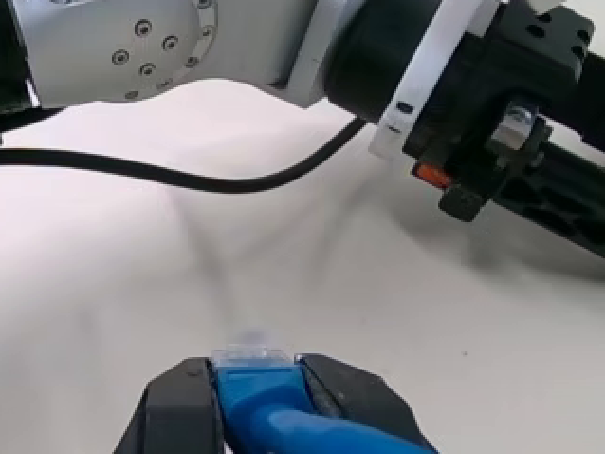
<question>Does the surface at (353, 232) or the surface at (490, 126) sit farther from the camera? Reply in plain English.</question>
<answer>The surface at (353, 232) is further away.</answer>
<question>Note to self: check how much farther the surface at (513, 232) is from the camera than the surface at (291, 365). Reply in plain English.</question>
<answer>It's 19.1 cm farther away.</answer>
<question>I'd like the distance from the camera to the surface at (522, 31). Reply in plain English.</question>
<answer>23.7 cm from the camera.</answer>
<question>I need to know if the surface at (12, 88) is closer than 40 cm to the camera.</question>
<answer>Yes.</answer>
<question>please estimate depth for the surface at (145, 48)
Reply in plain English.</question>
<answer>23.4 cm.</answer>
